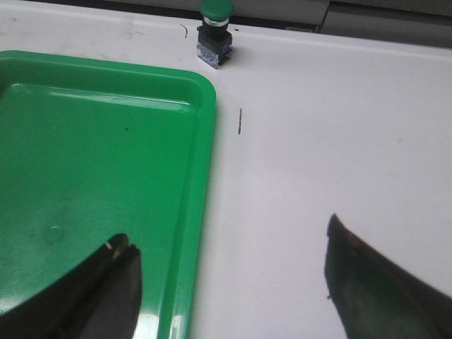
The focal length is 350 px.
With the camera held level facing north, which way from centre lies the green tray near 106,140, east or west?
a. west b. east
a
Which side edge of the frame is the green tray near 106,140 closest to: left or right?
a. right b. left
b
